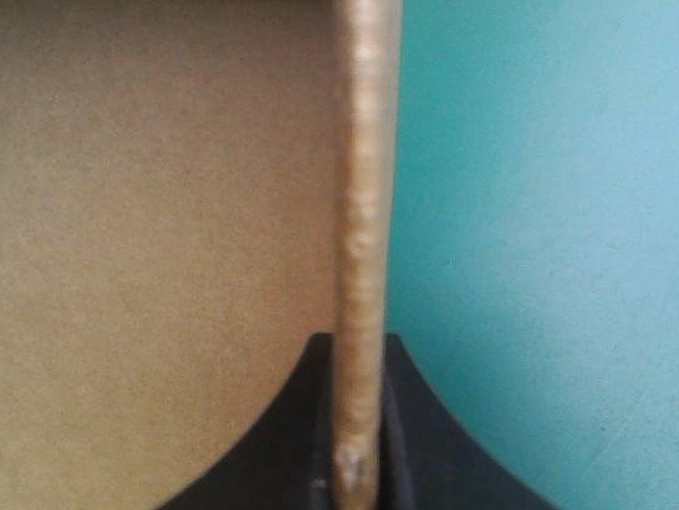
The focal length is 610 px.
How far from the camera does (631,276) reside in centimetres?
31.9

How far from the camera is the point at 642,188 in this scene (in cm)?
33.0

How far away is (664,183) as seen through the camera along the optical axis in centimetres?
32.7

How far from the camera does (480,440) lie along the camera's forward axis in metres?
0.318

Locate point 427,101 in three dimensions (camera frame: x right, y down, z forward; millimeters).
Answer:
(56, -99, 388)

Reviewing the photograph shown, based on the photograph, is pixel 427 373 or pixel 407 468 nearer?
pixel 407 468

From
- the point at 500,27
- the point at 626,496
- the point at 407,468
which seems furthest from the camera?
the point at 500,27

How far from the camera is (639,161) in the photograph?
335 millimetres

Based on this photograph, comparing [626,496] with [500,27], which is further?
[500,27]

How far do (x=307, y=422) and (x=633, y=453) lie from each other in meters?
0.261

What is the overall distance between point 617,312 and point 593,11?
0.617 feet

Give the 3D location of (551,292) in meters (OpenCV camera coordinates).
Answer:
(0.113, 0.020, 0.329)

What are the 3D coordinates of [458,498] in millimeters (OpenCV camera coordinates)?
(13, 27, 69)

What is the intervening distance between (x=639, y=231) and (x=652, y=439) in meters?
0.103

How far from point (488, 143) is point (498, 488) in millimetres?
317

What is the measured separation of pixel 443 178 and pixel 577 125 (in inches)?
3.24

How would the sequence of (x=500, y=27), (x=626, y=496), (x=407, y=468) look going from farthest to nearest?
(x=500, y=27) > (x=626, y=496) > (x=407, y=468)

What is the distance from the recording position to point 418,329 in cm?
34.6

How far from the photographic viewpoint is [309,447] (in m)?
0.081

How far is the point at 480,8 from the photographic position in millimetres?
397

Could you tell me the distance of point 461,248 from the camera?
352mm

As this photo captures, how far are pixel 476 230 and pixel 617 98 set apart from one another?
111 millimetres

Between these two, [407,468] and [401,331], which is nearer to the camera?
[407,468]
